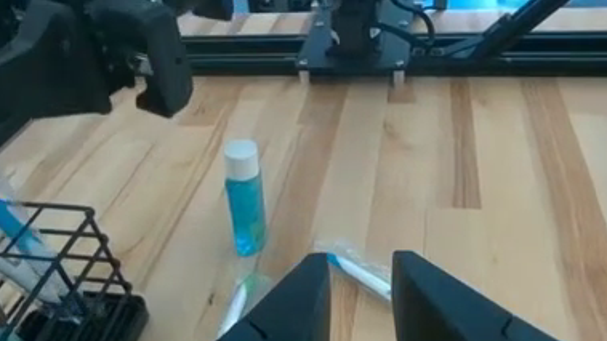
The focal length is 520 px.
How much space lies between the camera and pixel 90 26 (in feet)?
0.80

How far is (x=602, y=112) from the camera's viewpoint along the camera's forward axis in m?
0.49

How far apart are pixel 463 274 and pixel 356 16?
0.31m

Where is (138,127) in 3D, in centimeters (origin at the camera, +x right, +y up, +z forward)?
(-17.6, 4.6, 55.9)

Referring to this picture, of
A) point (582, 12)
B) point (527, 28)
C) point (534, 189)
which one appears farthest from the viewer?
point (582, 12)

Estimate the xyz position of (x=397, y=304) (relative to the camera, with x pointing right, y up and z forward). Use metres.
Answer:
(0.018, -0.025, 0.097)

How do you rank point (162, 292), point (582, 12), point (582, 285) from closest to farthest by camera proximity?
1. point (582, 285)
2. point (162, 292)
3. point (582, 12)

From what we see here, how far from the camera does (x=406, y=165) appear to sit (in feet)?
1.51

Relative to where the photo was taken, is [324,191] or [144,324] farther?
[324,191]

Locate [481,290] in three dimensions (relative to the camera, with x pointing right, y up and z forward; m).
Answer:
(0.120, -0.081, 0.346)

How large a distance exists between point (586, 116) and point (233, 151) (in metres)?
0.35

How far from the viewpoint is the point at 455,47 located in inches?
22.38

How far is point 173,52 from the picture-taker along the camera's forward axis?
0.793 feet

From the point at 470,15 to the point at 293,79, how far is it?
263 mm

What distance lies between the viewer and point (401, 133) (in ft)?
1.63

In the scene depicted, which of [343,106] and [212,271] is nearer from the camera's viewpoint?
[212,271]

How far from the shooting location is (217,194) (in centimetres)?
45.7

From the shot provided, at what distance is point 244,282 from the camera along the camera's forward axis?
0.37 meters

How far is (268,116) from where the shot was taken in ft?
1.80

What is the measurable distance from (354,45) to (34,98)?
0.39m

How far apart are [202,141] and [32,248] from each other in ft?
0.83

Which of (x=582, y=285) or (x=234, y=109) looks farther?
(x=234, y=109)

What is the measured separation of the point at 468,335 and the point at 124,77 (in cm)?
23.4
